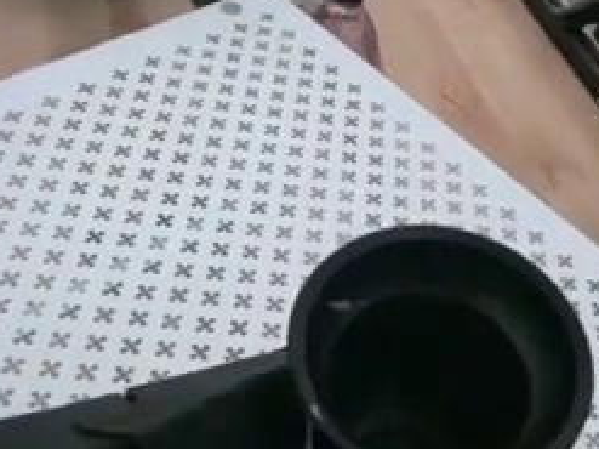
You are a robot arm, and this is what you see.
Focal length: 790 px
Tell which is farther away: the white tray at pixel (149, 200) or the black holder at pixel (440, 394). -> The white tray
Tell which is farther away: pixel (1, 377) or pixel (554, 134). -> Pixel (554, 134)
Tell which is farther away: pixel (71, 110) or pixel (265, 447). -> Pixel (71, 110)
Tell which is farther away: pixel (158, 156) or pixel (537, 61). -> Pixel (537, 61)
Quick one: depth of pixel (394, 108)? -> 0.361 metres
